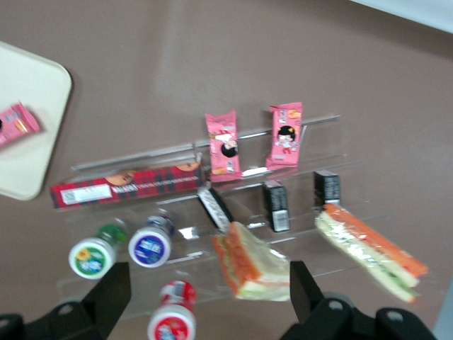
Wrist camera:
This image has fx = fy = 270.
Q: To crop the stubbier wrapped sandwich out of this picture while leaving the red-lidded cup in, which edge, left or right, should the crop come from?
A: right
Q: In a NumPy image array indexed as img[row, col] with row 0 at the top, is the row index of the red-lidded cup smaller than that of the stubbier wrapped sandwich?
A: no
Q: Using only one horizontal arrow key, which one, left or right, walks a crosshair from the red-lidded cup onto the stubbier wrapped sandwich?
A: right
